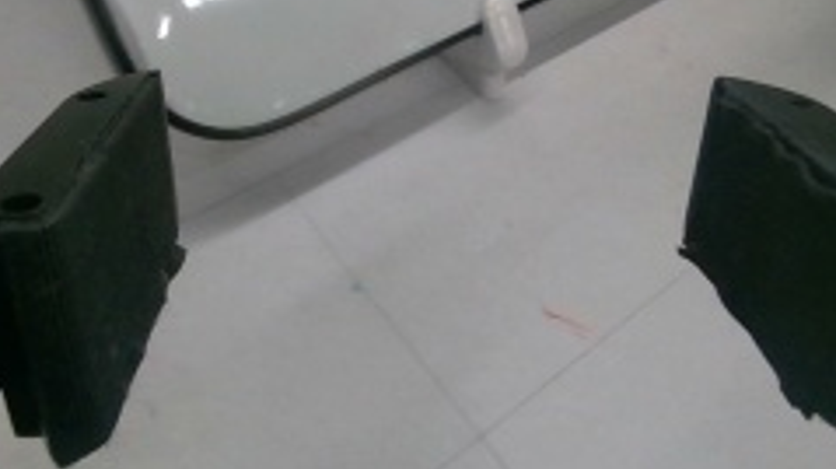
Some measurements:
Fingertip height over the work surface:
3.8 inches
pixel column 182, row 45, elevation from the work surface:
1.9 inches
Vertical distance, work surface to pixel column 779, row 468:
0.0 inches
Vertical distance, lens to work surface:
7.2 inches
